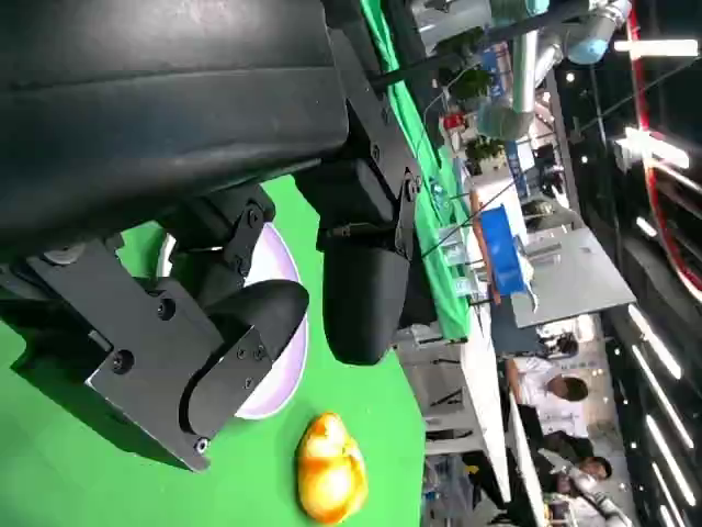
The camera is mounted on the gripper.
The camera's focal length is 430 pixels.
Checking: how far is the point at (597, 141) from my camera right now? Give it in centimeters. approx. 495.1 cm
What distance separates the point at (443, 317) from the camera? Give it in centimeters. approx. 112.6 cm
From the camera's point of view, is the point at (18, 494) or the point at (439, 213) farther away? the point at (439, 213)
Work out how far the point at (562, 164) is from the point at (443, 317). Give it in centimeters. approx. 475.6 cm
Could you estimate how far the point at (562, 164) is from the camera? Give it in centimeters. approx. 511.3 cm
